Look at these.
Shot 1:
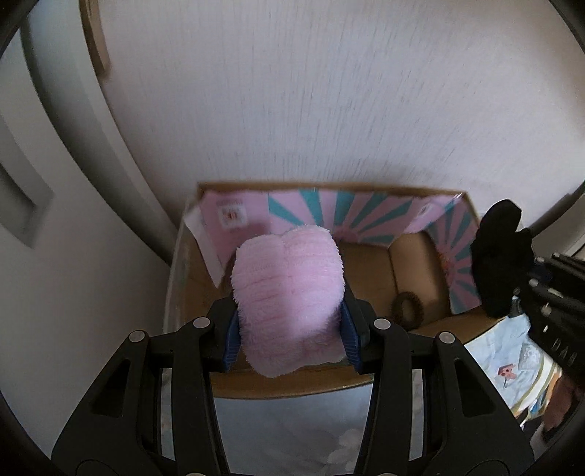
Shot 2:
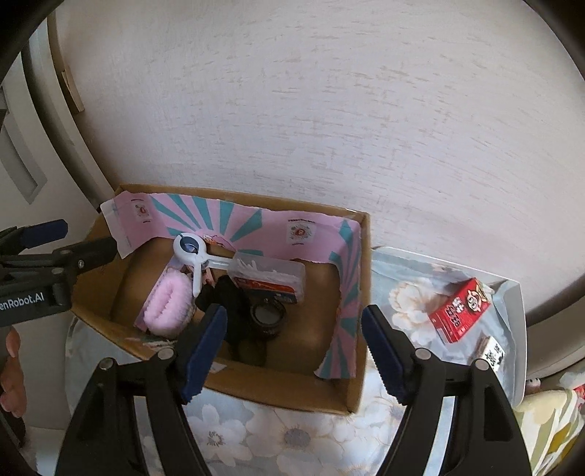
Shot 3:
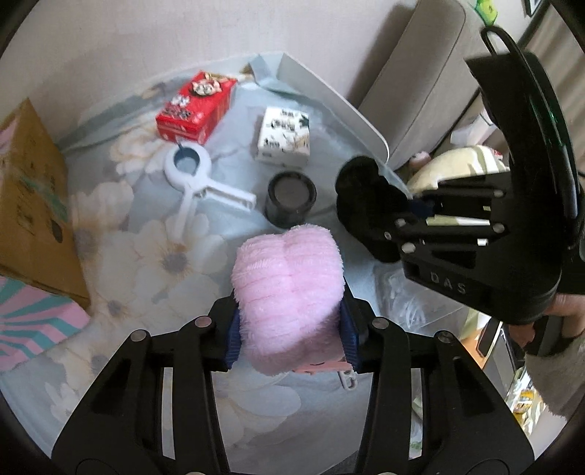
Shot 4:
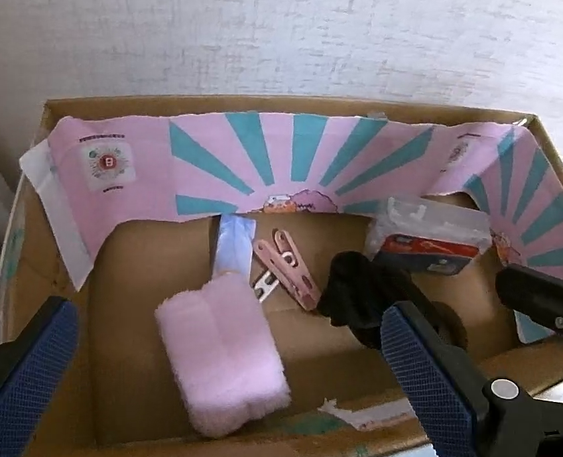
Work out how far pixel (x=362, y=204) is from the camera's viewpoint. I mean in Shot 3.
142 millimeters
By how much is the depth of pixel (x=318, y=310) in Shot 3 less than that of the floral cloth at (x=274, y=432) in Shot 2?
76 millimeters
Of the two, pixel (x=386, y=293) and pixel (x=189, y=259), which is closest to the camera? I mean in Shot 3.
pixel (x=189, y=259)
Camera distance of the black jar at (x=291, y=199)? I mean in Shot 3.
178 millimeters
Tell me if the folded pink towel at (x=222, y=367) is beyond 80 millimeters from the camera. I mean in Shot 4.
yes
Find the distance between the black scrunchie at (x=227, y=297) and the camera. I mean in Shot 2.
225 millimeters
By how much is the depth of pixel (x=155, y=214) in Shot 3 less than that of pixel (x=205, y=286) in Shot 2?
75 millimeters
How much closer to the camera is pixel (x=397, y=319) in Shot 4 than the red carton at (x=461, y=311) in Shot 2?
106 millimeters
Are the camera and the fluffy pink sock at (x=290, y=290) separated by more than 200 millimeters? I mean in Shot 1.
no
